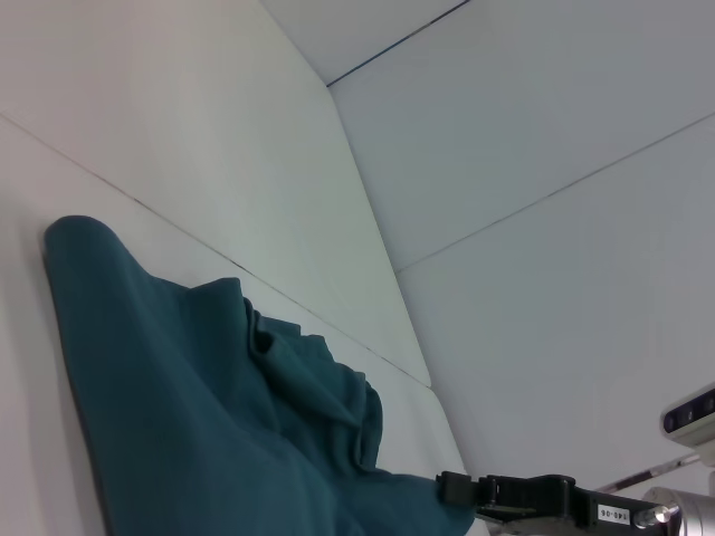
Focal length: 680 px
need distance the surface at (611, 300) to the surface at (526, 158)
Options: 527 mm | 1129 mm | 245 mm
245 mm
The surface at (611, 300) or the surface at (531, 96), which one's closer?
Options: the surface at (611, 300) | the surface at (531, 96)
the surface at (611, 300)
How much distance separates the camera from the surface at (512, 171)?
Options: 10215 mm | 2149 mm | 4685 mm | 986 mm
986 mm
